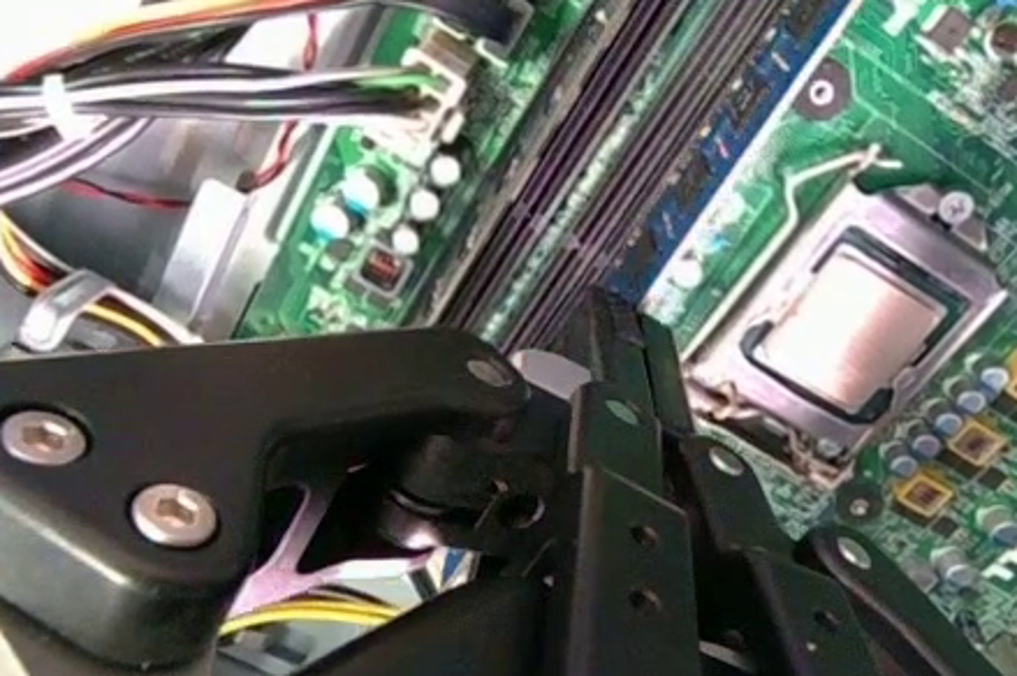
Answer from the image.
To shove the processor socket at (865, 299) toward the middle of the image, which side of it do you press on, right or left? right
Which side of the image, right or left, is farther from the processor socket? left
